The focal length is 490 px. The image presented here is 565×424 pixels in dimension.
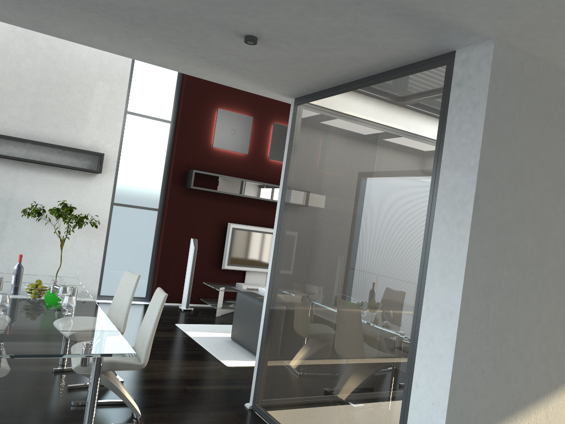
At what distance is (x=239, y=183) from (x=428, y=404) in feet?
20.4

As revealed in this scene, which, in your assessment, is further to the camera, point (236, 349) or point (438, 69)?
point (236, 349)

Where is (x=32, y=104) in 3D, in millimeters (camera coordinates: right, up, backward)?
(-3607, 1550, -7069)

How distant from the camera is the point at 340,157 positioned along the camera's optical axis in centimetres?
356

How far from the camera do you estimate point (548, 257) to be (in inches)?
112

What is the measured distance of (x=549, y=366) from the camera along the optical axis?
2898 mm

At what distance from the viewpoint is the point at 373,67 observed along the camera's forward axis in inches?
126

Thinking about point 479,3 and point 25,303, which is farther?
point 25,303

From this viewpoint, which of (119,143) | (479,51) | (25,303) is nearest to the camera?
(479,51)

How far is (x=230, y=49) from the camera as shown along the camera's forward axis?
3237 millimetres

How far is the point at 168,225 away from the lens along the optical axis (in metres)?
8.14

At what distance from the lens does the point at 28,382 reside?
409 centimetres

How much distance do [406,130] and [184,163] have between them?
18.9 ft

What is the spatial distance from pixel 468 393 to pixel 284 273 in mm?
1808

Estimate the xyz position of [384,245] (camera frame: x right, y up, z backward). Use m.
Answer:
(0.63, -0.21, -3.03)

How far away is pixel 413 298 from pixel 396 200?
1.99ft

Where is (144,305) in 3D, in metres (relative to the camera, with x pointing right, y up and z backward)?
(-2.23, -1.51, -7.92)

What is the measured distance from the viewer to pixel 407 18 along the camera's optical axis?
243cm

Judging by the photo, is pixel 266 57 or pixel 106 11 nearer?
pixel 106 11

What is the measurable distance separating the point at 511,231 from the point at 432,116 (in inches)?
30.7

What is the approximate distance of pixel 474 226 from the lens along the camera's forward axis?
2.51 m

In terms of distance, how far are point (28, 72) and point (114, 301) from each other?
4265 millimetres

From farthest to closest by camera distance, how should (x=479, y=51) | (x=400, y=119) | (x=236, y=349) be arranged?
(x=236, y=349) → (x=400, y=119) → (x=479, y=51)
